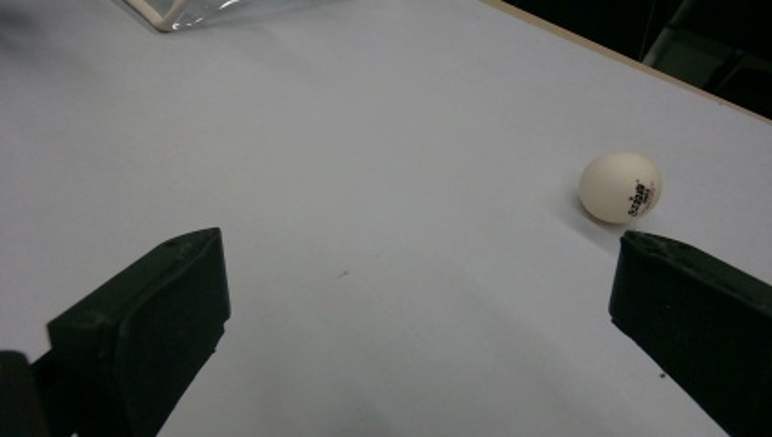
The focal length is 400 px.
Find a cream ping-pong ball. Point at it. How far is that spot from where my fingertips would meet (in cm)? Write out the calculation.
Where the fingertips would meet: pixel (416, 241), depth ≈ 11.2 cm
Cream ping-pong ball: pixel (619, 182), depth ≈ 20.4 cm
Forward = object depth − fingertip depth = 20.4 − 11.2 = 9.2 cm
Right of the fingertips ≈ 11.2 cm
Down from the fingertips ≈ -2.5 cm
Total distance = √(forward² + right² + down²) = √(9.2² + 11.2² + (-2.5)²) = 14.7 cm
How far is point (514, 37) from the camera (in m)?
0.40
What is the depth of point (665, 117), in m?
0.32
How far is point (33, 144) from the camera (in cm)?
20.5
